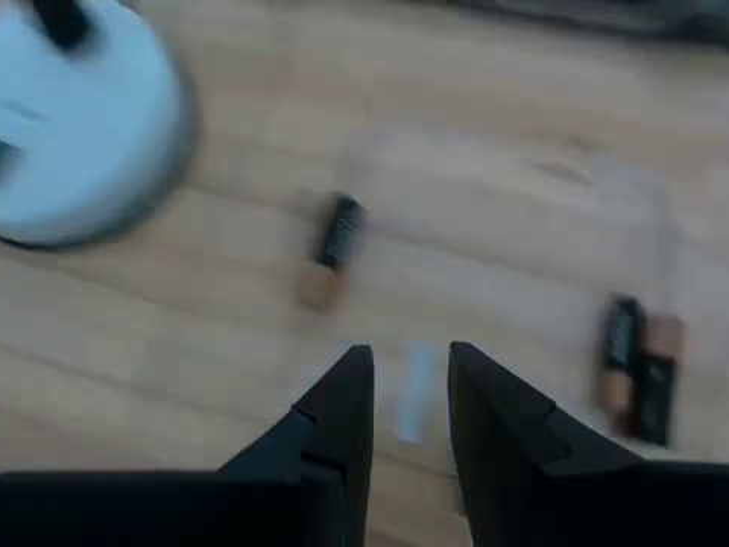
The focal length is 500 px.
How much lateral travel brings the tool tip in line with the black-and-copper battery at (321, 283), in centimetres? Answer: left: 2.4 cm
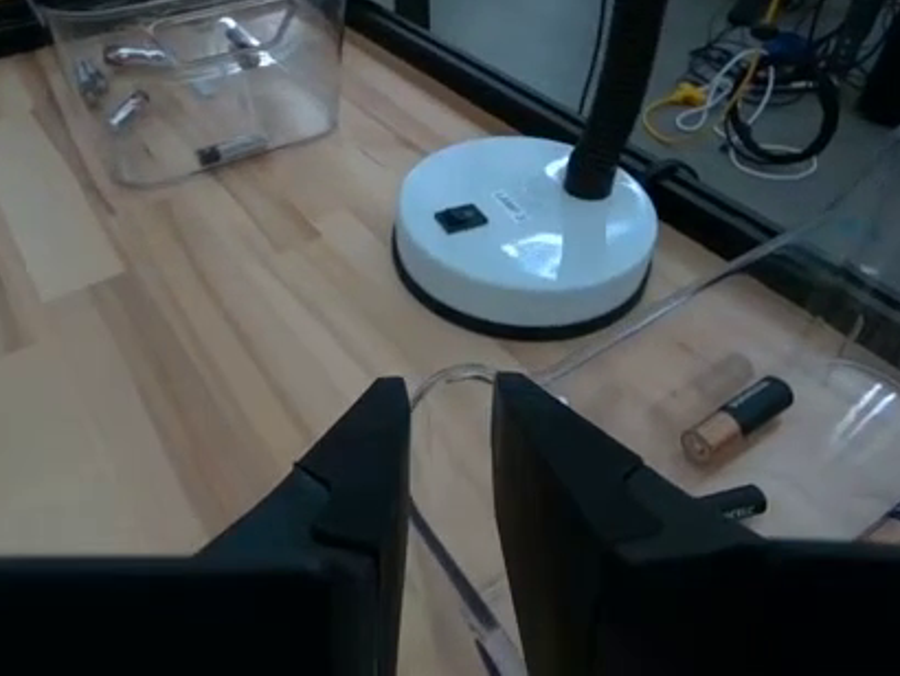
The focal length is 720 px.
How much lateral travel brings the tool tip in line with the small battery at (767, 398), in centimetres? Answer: right: 14.2 cm
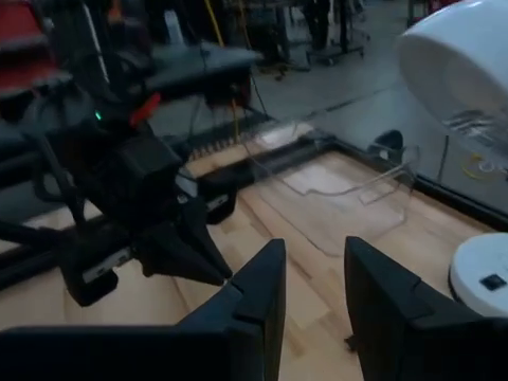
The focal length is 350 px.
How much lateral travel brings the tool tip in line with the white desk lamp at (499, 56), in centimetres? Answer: right: 11.7 cm
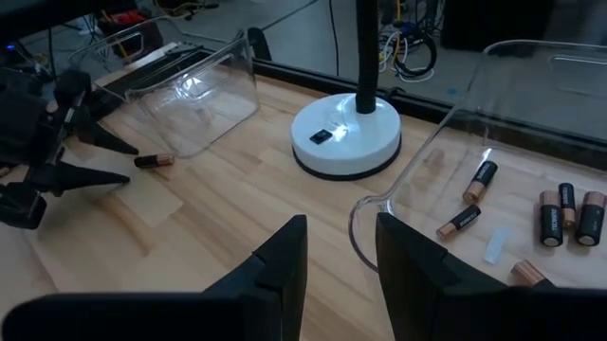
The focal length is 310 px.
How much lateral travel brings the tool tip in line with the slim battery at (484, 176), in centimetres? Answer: right: 15.0 cm
